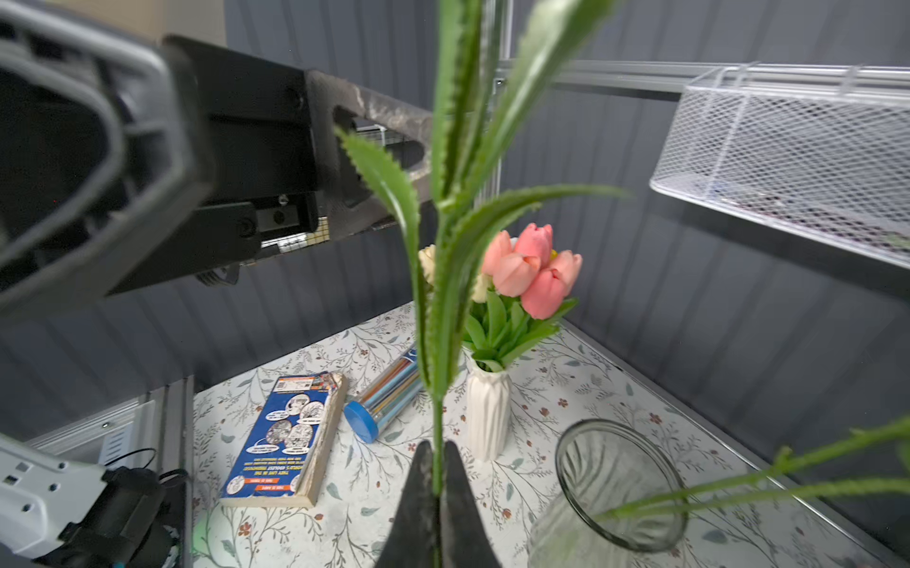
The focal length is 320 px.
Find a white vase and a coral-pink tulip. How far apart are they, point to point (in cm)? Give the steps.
White vase: pixel (488, 419), depth ≈ 42.8 cm
Coral-pink tulip: pixel (516, 270), depth ≈ 27.9 cm
Difference in the image plane ≈ 18.2 cm
Depth difference = 42.8 − 27.9 = 14.9 cm
Total distance = √(difference in the image plane² + depth difference²) = √(18.2² + 14.9²) = 23.5 cm
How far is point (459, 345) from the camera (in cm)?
8.6
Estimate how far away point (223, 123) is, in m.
0.11
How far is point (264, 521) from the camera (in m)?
0.43
